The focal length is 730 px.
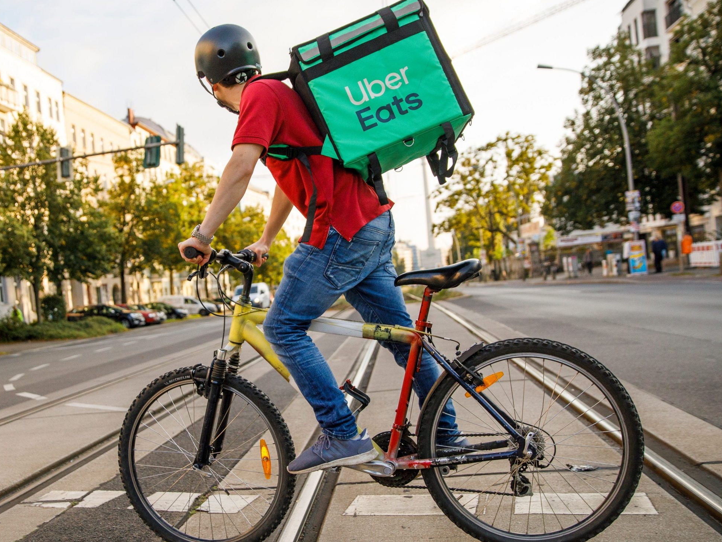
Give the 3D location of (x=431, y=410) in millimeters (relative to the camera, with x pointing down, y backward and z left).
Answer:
(519, -2705, -261)

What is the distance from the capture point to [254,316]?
2962 millimetres

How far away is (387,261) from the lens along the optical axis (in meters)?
2.90

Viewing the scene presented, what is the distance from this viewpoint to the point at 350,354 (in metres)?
9.03

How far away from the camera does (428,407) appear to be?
271 cm

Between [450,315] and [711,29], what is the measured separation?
26.7 metres

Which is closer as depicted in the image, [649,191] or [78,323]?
[78,323]

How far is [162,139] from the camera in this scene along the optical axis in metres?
18.9

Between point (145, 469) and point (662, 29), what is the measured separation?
60485mm

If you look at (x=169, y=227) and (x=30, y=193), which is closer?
(x=30, y=193)

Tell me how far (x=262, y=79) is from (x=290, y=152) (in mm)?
279

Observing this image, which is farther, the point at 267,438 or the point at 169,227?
the point at 169,227

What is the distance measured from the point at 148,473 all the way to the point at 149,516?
0.56 feet

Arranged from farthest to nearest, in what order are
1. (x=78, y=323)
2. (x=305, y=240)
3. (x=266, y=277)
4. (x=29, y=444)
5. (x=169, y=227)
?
(x=266, y=277)
(x=169, y=227)
(x=78, y=323)
(x=29, y=444)
(x=305, y=240)

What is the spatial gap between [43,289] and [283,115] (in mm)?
36038

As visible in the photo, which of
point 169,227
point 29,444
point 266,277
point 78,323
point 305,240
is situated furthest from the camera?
point 266,277

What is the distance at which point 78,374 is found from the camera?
434 inches

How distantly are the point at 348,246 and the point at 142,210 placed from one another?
41.7 m

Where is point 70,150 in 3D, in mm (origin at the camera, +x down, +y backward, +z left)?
(-3789, -22398, 9088)

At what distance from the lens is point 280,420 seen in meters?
2.78

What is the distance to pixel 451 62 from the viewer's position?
8.77 feet

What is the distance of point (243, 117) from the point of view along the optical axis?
257 cm

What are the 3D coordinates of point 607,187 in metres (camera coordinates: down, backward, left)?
(-4.84, -43.31, -14.30)
